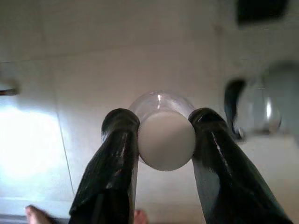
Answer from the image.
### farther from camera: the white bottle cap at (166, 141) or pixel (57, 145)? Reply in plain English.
I'd go with pixel (57, 145).

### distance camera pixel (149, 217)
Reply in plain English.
71.8 cm or so.

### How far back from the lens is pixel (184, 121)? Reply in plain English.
Its depth is about 8.6 cm.

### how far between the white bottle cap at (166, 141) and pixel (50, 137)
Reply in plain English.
Just about 75.3 cm.

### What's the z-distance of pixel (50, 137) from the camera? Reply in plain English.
Pixel (50, 137) sits about 72.0 cm away.

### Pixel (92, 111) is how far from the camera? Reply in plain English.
Maybe 66.7 cm.

